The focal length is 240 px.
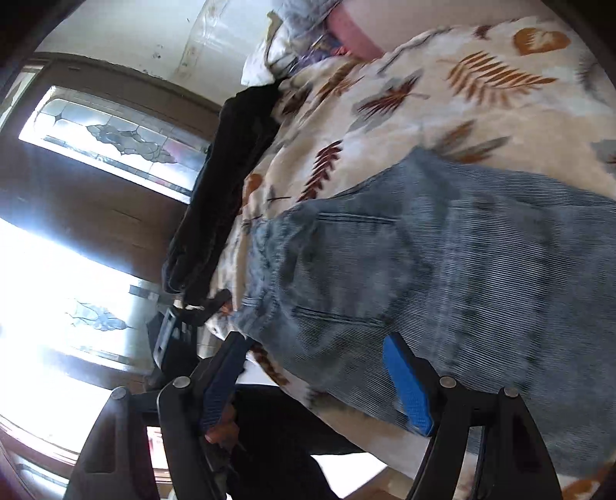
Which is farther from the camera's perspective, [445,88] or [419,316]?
[445,88]

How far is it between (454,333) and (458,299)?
0.022 m

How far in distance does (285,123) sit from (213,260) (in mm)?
428

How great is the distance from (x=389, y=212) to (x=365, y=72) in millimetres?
431

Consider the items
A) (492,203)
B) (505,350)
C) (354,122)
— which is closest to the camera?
(505,350)

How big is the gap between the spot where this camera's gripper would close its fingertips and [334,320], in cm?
7.3

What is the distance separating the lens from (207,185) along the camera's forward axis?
575 millimetres

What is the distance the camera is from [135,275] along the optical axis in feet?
3.093

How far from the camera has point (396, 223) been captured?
0.635ft

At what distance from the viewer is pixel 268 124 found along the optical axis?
0.617 m

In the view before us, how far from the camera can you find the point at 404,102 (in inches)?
10.14

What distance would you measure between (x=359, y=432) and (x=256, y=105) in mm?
829

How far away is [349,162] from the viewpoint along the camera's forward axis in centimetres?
29.6

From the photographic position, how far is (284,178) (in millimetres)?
410

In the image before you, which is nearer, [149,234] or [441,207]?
[441,207]

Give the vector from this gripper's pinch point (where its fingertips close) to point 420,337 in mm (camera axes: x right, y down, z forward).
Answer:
(71, 8, 13)

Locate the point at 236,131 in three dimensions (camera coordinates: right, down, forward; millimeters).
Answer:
(-216, -397, 571)

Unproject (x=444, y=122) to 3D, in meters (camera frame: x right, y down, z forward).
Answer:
(0.149, -0.167, 0.199)

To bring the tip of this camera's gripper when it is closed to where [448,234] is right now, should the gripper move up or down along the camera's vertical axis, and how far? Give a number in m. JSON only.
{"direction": "up", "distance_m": 0.063}

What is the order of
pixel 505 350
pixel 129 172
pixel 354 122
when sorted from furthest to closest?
pixel 129 172 → pixel 354 122 → pixel 505 350

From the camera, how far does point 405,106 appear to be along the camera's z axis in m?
0.253

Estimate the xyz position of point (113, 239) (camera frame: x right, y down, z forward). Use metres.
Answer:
(-0.966, -0.149, 0.847)

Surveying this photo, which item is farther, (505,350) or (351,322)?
(351,322)

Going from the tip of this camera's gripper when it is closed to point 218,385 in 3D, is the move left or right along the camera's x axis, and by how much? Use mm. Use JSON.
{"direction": "left", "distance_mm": 36}

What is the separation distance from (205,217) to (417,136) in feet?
1.804

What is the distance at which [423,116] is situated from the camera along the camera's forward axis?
8.81 inches

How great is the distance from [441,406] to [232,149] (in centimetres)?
69.6
